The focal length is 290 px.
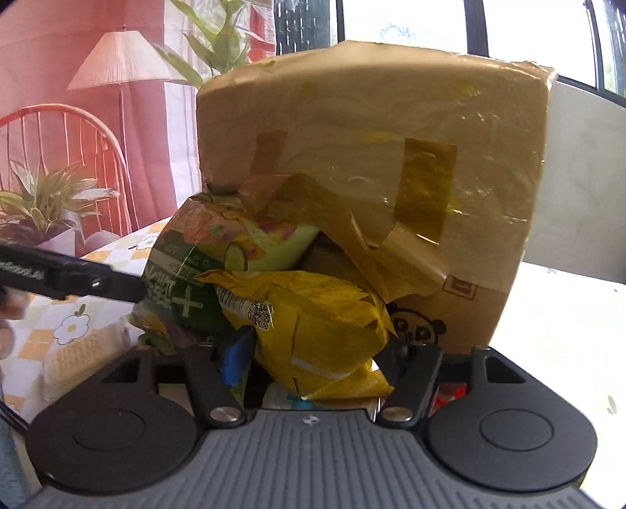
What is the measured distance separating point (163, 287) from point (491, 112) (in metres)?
0.22

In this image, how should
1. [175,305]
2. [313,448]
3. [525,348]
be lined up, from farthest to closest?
[525,348], [175,305], [313,448]

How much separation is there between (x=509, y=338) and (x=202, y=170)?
0.35 metres

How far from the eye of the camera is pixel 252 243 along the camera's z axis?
188 millimetres

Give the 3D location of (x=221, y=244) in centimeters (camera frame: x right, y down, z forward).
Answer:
(-5.9, -1.1, 18.4)

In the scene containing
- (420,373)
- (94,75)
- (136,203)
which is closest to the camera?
(420,373)

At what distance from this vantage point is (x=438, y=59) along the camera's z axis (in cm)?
11.0

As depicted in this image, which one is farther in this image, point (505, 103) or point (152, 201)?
point (152, 201)

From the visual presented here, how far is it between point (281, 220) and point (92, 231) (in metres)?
0.49

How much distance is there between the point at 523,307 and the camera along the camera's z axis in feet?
0.91

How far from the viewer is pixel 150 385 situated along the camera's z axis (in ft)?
0.20

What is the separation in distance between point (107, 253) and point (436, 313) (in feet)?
1.68

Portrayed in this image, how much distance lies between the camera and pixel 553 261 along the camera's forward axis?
1.18 meters

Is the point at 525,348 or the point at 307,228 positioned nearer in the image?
the point at 307,228

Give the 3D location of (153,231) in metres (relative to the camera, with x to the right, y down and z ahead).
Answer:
(-0.308, -0.057, 0.508)

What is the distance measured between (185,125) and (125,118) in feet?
0.51

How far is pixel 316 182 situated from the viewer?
18.2 centimetres

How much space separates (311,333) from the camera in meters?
0.12

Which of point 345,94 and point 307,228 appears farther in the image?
point 307,228

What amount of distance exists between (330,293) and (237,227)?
0.306ft

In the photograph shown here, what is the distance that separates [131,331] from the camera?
260 millimetres

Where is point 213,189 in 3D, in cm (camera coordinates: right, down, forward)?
(-9.5, -6.9, 26.6)

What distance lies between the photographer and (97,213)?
1.519 ft
